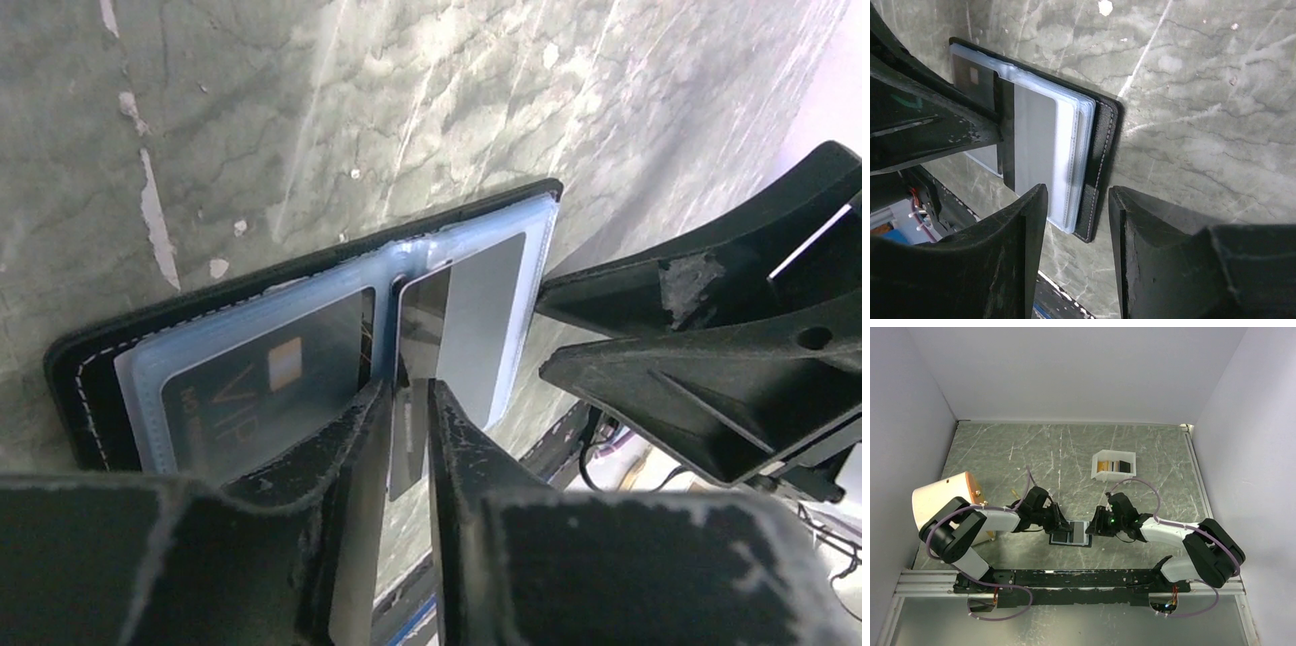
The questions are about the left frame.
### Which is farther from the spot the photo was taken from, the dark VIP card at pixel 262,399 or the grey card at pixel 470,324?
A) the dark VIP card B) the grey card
B

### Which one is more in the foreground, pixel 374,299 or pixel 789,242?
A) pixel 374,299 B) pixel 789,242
A

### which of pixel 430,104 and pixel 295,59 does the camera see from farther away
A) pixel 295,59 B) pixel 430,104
B

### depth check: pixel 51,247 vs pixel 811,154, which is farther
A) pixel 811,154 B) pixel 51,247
A

